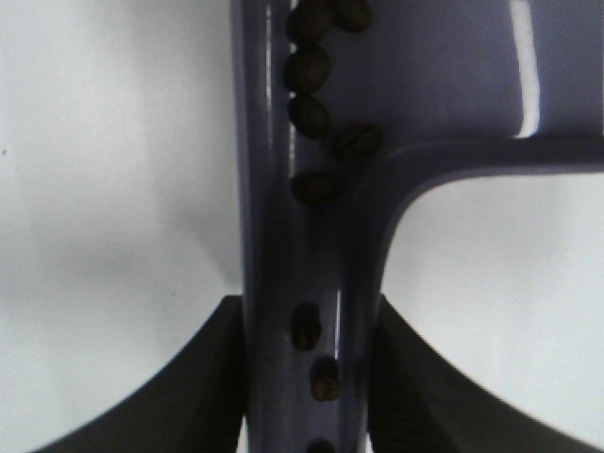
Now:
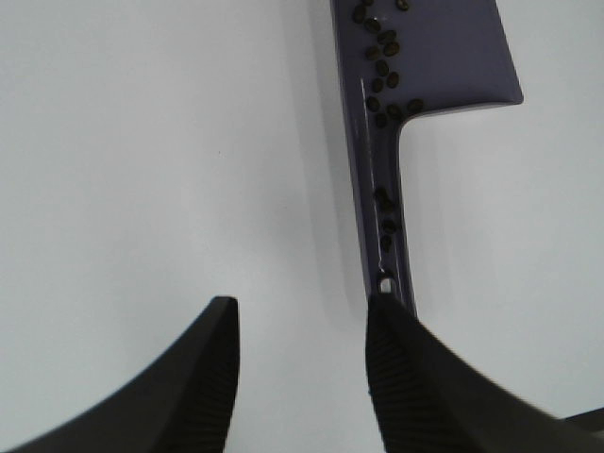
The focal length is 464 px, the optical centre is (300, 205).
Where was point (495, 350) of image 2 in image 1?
out of view
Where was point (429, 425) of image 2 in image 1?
on the gripper
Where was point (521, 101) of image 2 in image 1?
out of view
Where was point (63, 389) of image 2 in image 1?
out of view
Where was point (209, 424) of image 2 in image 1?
on the gripper
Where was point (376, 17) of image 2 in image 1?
out of view
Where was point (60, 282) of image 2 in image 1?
out of view
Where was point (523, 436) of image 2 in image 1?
on the gripper
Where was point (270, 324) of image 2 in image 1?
out of view
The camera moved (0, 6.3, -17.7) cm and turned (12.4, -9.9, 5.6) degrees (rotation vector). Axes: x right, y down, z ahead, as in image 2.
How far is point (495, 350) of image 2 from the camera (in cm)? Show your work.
In image 1: out of view, so can't triangulate
Depth ≈ 32.8 cm
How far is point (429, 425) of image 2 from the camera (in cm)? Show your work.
In image 1: it moves with the camera, so can't triangulate
Depth ≈ 7.4 cm
